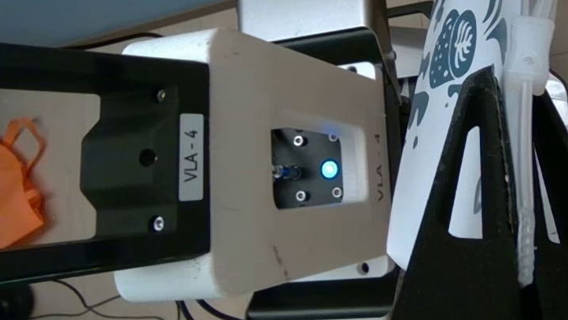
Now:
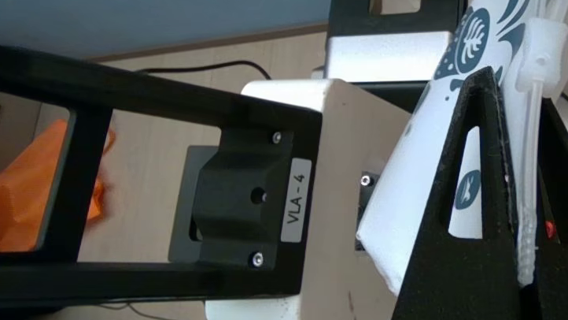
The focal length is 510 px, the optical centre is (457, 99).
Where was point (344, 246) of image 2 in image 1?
[262, 199]
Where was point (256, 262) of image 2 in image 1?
[157, 227]
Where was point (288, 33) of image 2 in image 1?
[213, 9]
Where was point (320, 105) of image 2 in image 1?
[205, 55]
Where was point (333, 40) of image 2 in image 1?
[243, 1]
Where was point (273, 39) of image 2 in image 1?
[198, 18]
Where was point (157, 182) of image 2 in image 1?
hidden
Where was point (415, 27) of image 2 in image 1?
out of view
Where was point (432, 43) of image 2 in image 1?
out of view
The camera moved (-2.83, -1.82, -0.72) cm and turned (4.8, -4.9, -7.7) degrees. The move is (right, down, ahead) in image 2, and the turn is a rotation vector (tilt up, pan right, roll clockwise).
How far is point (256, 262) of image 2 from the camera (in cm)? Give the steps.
Same point in image 1: (157, 227)
Lens distortion: small
Corrected for the turn = (157, 227) rotated by (-4.8, 4.9, 7.7) degrees = (191, 228)
Shift in x = 191 - 256 = -65 px
Pixels from centre = 191 - 457 = -266 px
Depth = (focal length * move right - pixels from centre * move ahead) / shift = (510 * (-2.83) - (-266) * (-0.72)) / (-65) = (-1443.3 - 191.52) / (-65) = -1634.82 / (-65) = 25.2 cm
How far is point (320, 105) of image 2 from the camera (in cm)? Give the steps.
Same point in image 1: (205, 55)
Lens distortion: small
Corrected for the turn = (205, 55) rotated by (-4.8, 4.9, 7.7) degrees = (263, 69)
Shift in x = 263 - 320 = -57 px
Pixels from centre = 263 - 457 = -194 px
Depth = (focal length * move right - pixels from centre * move ahead) / shift = (510 * (-2.83) - (-194) * (-0.72)) / (-57) = (-1443.3 - 139.68) / (-57) = -1582.98 / (-57) = 27.8 cm
